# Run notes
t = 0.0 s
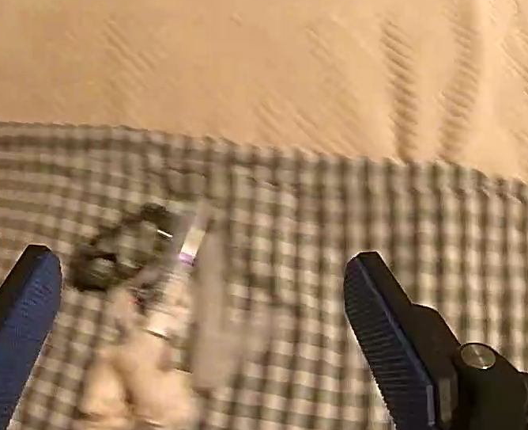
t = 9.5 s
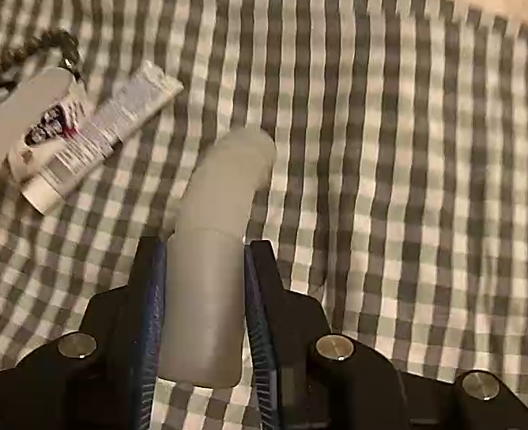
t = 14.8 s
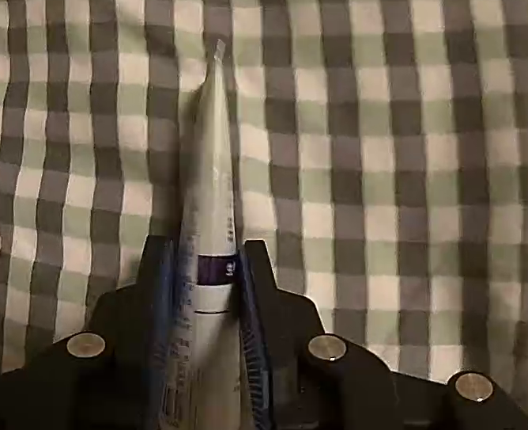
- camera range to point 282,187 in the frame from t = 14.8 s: 14.6 centimetres
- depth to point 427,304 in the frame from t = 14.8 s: 13.8 centimetres
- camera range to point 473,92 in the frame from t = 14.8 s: 14.5 centimetres
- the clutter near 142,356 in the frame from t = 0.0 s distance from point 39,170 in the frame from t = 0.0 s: 19.0 centimetres
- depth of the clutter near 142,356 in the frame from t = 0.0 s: 31.8 centimetres
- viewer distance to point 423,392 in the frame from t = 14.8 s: 8.4 centimetres
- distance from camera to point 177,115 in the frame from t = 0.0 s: 39.4 centimetres
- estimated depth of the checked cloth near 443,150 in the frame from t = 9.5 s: 26.6 centimetres
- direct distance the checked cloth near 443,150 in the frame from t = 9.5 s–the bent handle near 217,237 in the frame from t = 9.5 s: 18.3 centimetres
